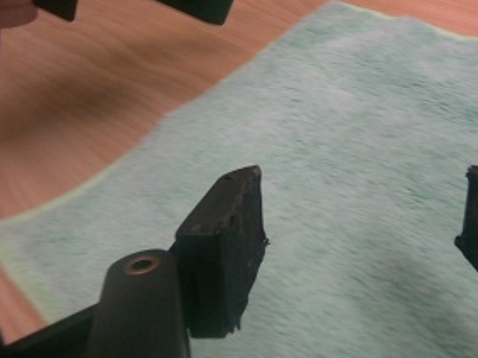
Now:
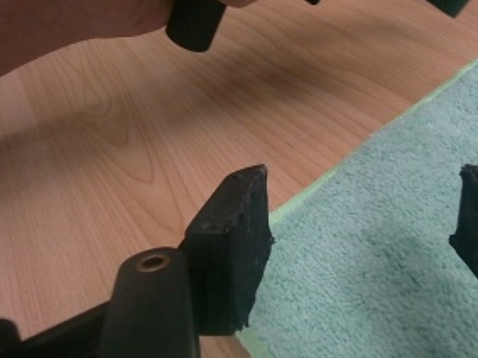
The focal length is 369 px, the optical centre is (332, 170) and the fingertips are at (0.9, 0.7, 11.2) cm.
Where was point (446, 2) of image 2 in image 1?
[205, 12]
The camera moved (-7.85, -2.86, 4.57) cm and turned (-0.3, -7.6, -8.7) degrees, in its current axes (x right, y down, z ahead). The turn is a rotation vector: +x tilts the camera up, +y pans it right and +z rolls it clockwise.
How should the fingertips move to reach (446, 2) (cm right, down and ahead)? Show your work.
In image 1: (205, 12)
Lens distortion: small
Corrected for the turn = (205, 12) rotated by (0.3, 7.6, 8.7) degrees = (282, 1)
Parallax in x = 282 - 446 = -164 px
Pixels from centre = 282 - 332 = -50 px
Depth = (focal length · move right - pixels from centre · move ahead) / parallax = (369 · (-7.85) - (-50) · 4.57) / (-164) = (-2896.65 - (-228.5)) / (-164) = -2668.15 / (-164) = 16.3 cm
Right of the camera = (x - centre x) · depth / focal length = (446 - 332) · 16.3 / 369 = 5.0 cm
Down from the camera = (y - centre y) · depth / focal length = (2 - 170) · 16.3 / 369 = -7.4 cm
From the fingertips = (right, down, depth) - fingertips = (5.0, -7.4, 16.3) - (0.9, 0.7, 11.2) = (4.1, -8.1, 5.1) cm
If I closed now, would that point be between the fingertips? no
